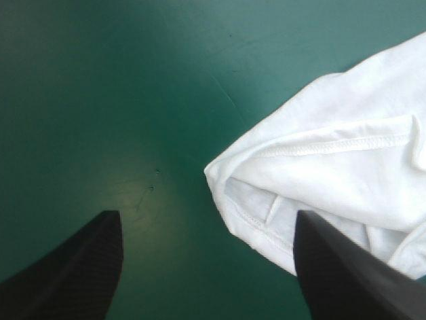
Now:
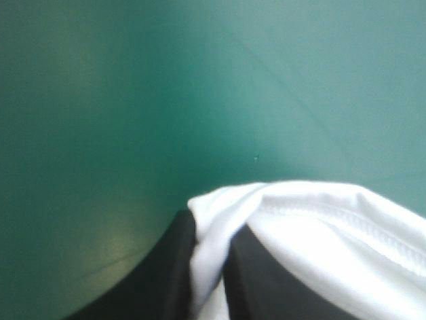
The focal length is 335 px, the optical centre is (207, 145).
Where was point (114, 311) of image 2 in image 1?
on the gripper
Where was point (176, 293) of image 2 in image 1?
on the gripper
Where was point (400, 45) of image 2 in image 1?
out of view
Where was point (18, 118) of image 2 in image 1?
out of view
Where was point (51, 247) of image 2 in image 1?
out of view
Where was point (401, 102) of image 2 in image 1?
out of view
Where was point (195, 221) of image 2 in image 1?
moved
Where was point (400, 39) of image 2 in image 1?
out of view
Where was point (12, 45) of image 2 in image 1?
out of view
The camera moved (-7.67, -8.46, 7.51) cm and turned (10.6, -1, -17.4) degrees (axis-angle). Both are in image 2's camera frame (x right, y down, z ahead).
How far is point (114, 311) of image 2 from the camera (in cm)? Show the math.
In image 1: it moves with the camera, so can't triangulate
Depth ≈ 6.2 cm
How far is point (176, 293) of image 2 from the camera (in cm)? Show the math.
In image 1: it moves with the camera, so can't triangulate
Depth ≈ 7.0 cm
